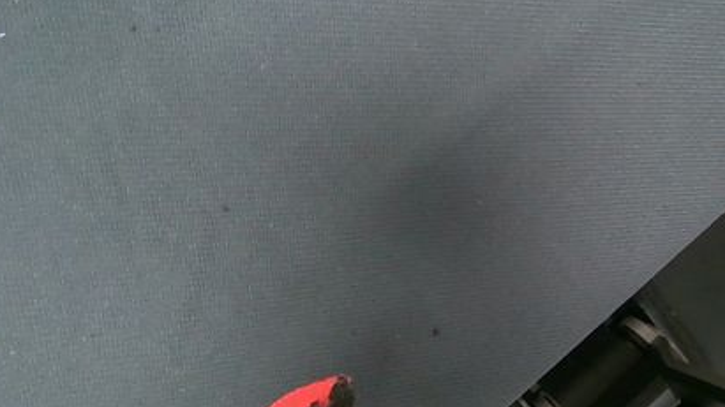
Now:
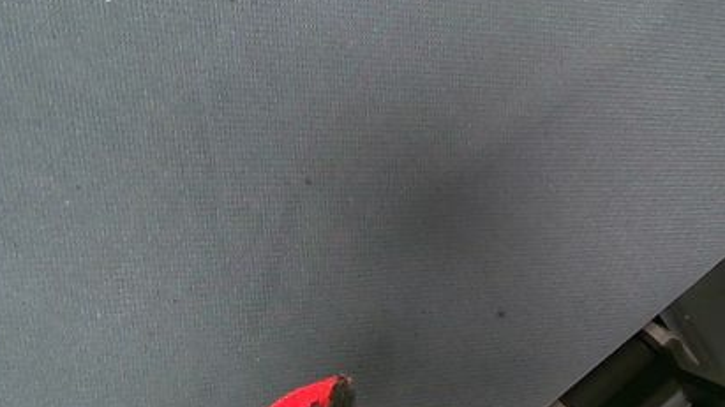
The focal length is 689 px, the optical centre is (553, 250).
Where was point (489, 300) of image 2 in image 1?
[422, 318]
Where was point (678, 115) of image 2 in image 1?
[609, 123]
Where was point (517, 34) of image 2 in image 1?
[436, 50]
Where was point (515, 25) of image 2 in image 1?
[433, 41]
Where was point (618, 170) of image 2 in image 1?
[549, 181]
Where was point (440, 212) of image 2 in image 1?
[365, 233]
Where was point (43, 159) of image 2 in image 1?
out of view
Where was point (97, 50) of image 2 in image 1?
out of view
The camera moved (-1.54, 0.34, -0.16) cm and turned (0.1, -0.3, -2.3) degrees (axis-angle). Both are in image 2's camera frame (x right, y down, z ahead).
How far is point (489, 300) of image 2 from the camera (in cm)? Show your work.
In image 1: (422, 318)
Lens distortion: small
With the camera's turn undone = (422, 318) rotated by (-0.1, 0.3, 2.3) degrees = (423, 314)
Disparity in x = 423 - 489 = -66 px
Pixels from centre = 423 - 553 = -130 px
Depth = (focal length * move right - pixels from centre * move ahead) / disparity = (689 * (-1.54) - (-130) * (-0.16)) / (-66) = (-1061.06 - 20.8) / (-66) = -1081.86 / (-66) = 16.4 cm
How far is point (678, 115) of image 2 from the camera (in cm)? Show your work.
In image 1: (609, 123)
Lens distortion: small
With the camera's turn undone = (609, 123) rotated by (-0.1, 0.3, 2.3) degrees = (618, 127)
Disparity in x = 618 - 678 = -60 px
Pixels from centre = 618 - 553 = 65 px
Depth = (focal length * move right - pixels from centre * move ahead) / disparity = (689 * (-1.54) - 65 * (-0.16)) / (-60) = (-1061.06 - (-10.4)) / (-60) = -1050.66 / (-60) = 17.5 cm
